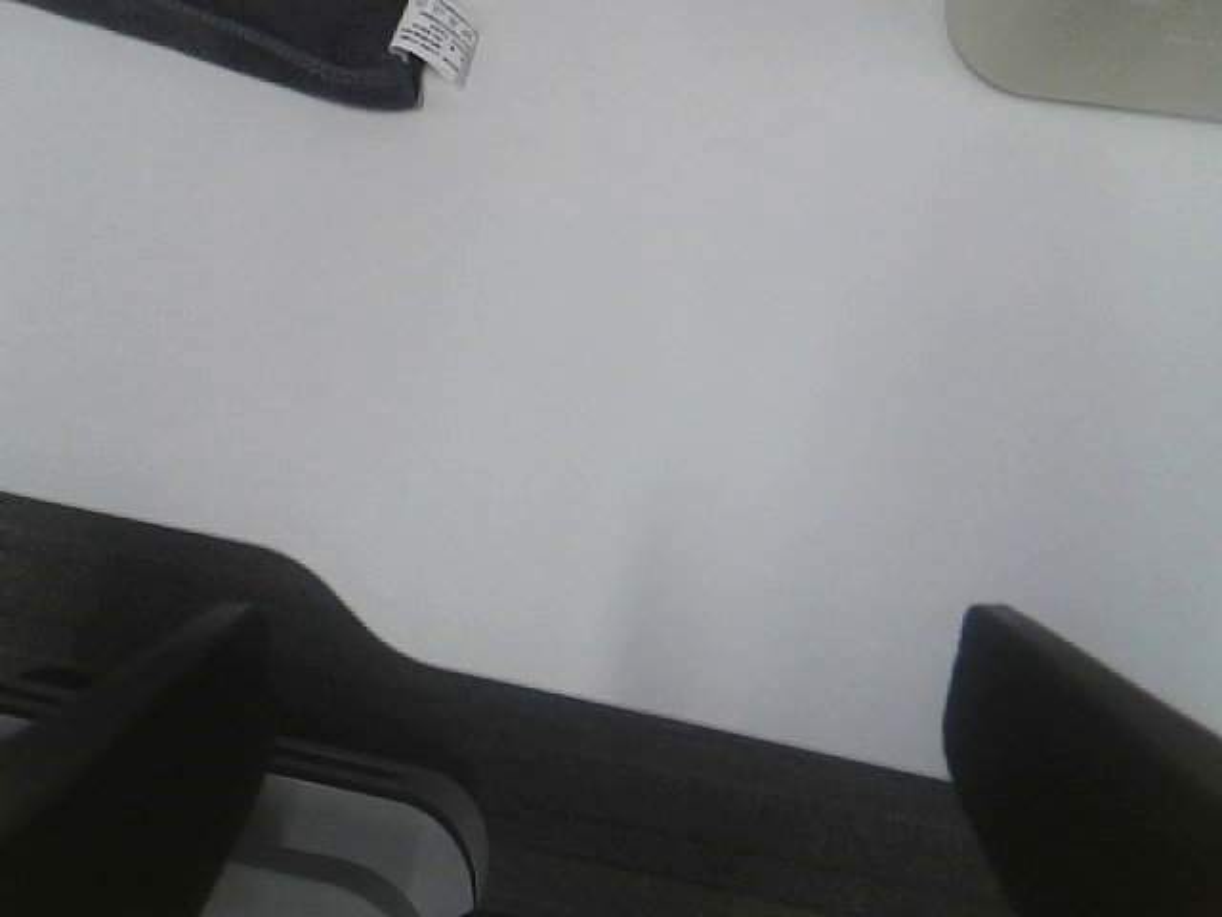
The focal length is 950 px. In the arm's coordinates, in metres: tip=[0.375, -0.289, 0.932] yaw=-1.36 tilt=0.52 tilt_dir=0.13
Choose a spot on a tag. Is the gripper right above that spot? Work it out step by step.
Tag: pixel (436, 37)
Going straight down, the gripper lands at: (572, 615)
Offset right in the image ~ -0.048 m
Offset up in the image ~ 0.192 m
Image right, in the arm's axes = (cos(yaw), sin(yaw)) = (cos(-1.36), sin(-1.36)) = (0.209, -0.978)
Image up, in the arm's axes = (-sin(yaw), cos(yaw)) = (0.978, 0.209)
Move = offset right * image right + offset up * image up = -0.048 * (0.209, -0.978) + 0.192 * (0.978, 0.209) = (0.178, 0.087) m
Target = tip + move = (0.375, -0.289) + (0.178, 0.087) = (0.553, -0.202) m
Distance to move = sqrt(0.178**2 + 0.087**2) = 0.198 m
Lined up (within 0.02 m)? 0.198 >= 0.02, so no
